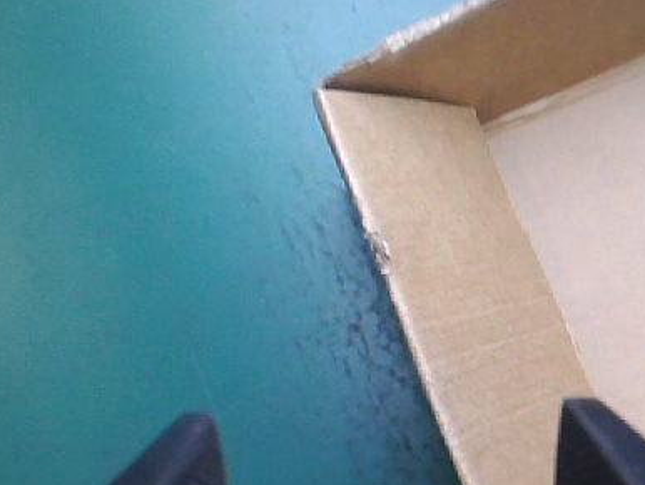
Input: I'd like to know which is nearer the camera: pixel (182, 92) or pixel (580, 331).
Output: Pixel (580, 331) is nearer the lens.
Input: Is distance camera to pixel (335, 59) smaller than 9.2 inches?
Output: no
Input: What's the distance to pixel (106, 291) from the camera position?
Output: It's about 16.2 inches away.
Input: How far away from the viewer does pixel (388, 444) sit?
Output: 14.7 inches from the camera.
